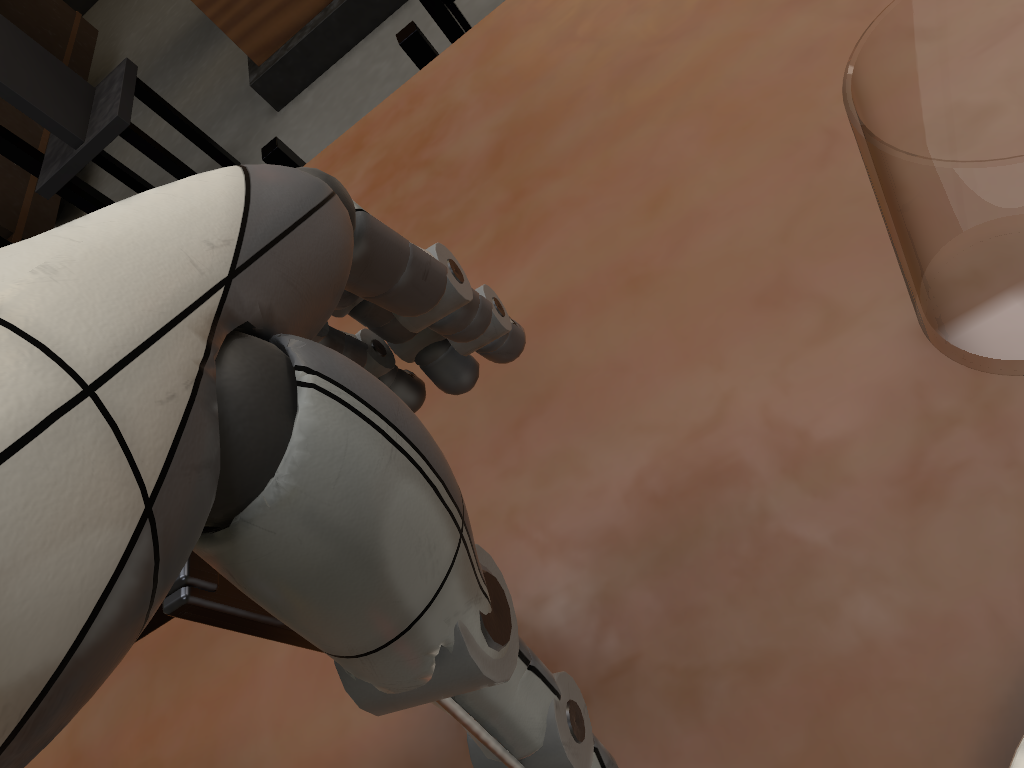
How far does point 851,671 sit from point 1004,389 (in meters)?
0.103

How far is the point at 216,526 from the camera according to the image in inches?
3.54

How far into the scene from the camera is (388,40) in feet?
7.800

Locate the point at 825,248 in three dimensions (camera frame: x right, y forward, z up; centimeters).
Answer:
(12.6, 29.3, 5.4)

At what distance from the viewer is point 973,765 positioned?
19.7cm

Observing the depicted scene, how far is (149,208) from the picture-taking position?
3.59 inches

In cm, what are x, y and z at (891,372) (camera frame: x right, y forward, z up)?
(13.4, 25.6, 0.4)

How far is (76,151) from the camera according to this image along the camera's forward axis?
2066mm

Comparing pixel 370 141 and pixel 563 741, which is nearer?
pixel 563 741

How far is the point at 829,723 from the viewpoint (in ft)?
0.720

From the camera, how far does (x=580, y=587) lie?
28.3 cm

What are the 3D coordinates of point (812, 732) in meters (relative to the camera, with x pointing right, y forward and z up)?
(0.091, 0.221, -0.106)

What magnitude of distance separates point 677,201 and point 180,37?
410.5 centimetres

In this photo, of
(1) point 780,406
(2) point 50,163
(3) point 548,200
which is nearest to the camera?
(1) point 780,406

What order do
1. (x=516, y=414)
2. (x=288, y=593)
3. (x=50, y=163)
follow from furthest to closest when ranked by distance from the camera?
(x=50, y=163), (x=516, y=414), (x=288, y=593)

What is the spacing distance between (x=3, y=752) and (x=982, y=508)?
24.8 centimetres

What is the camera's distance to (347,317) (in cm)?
44.8

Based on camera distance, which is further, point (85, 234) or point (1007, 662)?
point (1007, 662)

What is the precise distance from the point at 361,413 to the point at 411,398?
138mm

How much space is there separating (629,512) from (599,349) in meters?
0.080

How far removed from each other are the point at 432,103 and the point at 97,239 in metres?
0.466

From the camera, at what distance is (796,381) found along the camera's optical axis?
0.898ft
